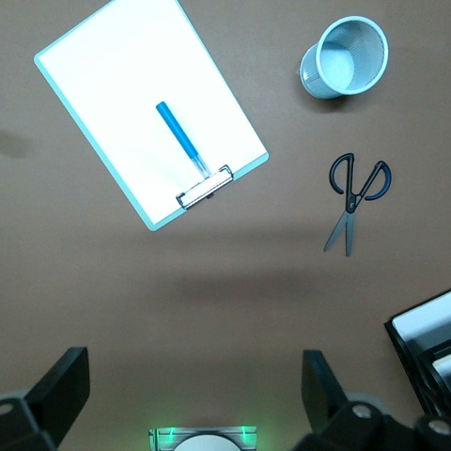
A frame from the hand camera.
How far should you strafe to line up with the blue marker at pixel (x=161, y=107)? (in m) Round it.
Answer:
left 0.08
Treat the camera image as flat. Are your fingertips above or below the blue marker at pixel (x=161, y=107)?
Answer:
below
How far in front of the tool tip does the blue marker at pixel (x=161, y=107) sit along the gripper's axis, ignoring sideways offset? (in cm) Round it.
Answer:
39
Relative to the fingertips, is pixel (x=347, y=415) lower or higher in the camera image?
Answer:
lower
